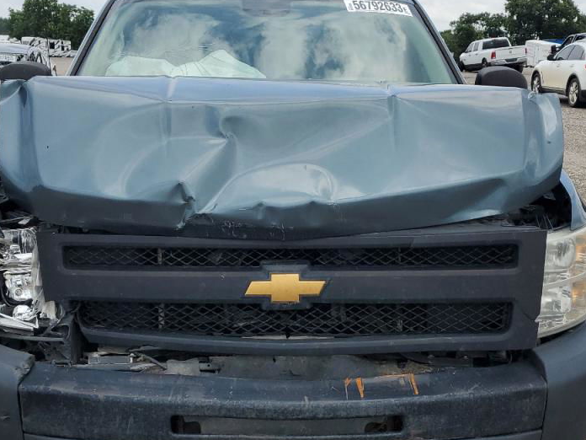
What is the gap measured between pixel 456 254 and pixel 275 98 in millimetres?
725

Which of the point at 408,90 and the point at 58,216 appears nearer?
the point at 58,216

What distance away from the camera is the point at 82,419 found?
6.92 feet

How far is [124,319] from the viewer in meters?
2.25

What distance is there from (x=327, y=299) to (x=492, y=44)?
4099 centimetres

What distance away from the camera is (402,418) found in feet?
7.06

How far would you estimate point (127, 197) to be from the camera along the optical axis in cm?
209

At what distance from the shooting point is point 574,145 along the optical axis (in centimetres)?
1298

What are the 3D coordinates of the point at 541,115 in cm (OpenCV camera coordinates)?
(77, -32, 241)

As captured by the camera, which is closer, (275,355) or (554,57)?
(275,355)

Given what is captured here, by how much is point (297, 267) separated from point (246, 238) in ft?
0.54

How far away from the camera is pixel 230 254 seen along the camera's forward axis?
2.19 meters

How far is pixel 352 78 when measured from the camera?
3.54 metres

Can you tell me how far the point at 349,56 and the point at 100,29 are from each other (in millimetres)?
1273

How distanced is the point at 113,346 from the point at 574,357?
1.40 meters

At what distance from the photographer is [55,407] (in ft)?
6.93

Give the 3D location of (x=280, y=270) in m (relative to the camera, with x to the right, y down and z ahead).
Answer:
(-0.03, 0.14, 2.13)

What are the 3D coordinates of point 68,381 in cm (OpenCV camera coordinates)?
(-63, 46, 214)

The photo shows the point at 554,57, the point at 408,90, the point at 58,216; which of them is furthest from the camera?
the point at 554,57

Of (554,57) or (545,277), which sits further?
(554,57)

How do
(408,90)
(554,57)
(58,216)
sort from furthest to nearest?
(554,57)
(408,90)
(58,216)

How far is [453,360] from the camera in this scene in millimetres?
2380

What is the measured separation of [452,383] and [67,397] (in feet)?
3.59
